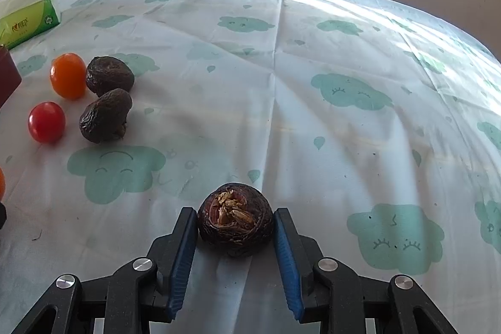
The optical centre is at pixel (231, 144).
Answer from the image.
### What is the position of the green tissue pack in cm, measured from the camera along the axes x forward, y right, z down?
(28.5, -33.4, -20.2)

